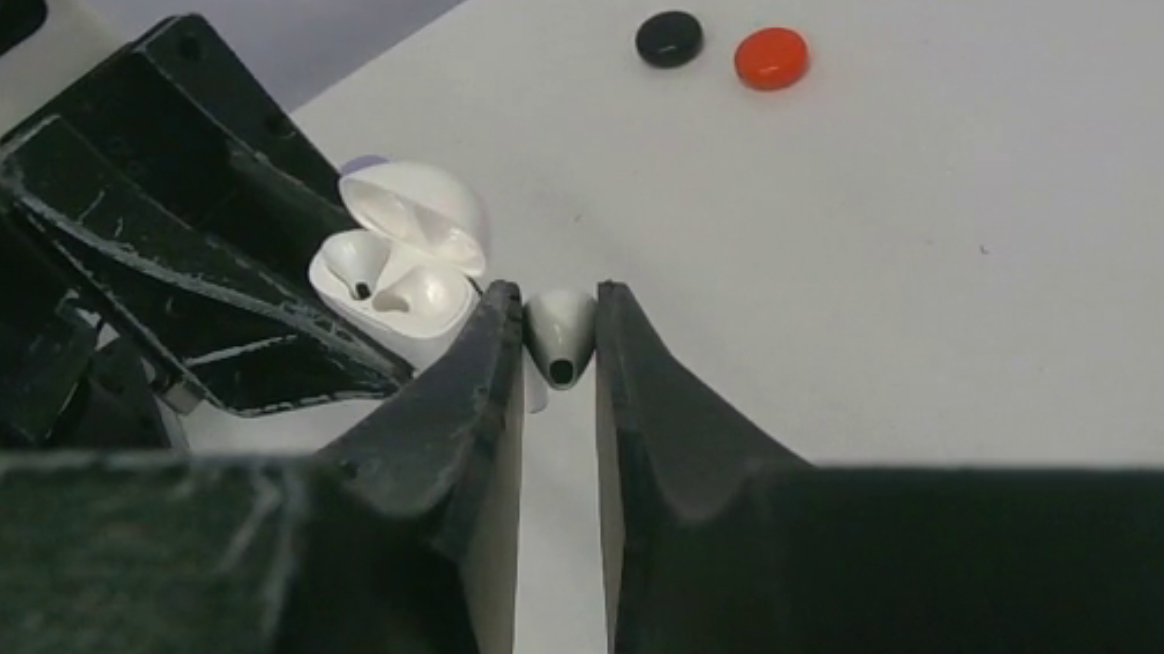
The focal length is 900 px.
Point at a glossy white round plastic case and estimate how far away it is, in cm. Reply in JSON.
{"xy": [396, 276], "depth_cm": 21.3}
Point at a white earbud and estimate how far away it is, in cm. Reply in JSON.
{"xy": [354, 257], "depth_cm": 21.5}
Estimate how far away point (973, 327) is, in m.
0.443
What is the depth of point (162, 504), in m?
0.033
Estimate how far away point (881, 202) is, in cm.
51.1
